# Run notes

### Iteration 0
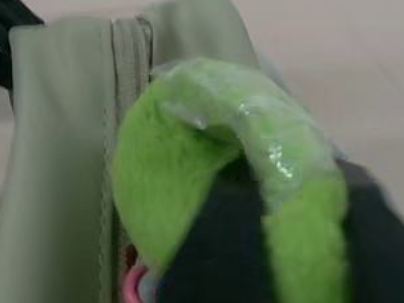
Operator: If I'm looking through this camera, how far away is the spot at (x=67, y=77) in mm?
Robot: 135 mm
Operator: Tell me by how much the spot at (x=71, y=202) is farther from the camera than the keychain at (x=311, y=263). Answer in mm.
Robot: 56 mm
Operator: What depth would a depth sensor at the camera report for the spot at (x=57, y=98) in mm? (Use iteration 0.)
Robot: 130 mm
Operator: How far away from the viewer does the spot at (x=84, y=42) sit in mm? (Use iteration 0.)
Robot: 142 mm

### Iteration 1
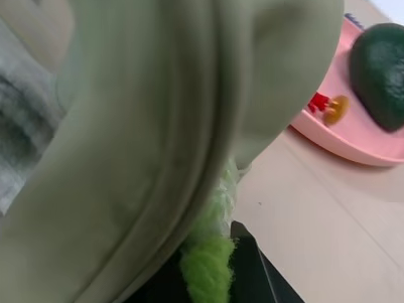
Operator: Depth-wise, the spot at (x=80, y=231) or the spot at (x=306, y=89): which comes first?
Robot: The spot at (x=80, y=231)
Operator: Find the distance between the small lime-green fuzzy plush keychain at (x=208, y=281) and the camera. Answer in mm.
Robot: 62 mm
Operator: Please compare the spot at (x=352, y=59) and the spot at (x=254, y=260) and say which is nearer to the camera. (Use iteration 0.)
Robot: The spot at (x=254, y=260)
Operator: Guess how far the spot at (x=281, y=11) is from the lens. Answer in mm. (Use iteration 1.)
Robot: 78 mm
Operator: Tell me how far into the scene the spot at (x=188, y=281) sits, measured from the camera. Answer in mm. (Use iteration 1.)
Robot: 62 mm
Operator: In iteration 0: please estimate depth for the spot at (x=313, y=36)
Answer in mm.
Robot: 399 mm
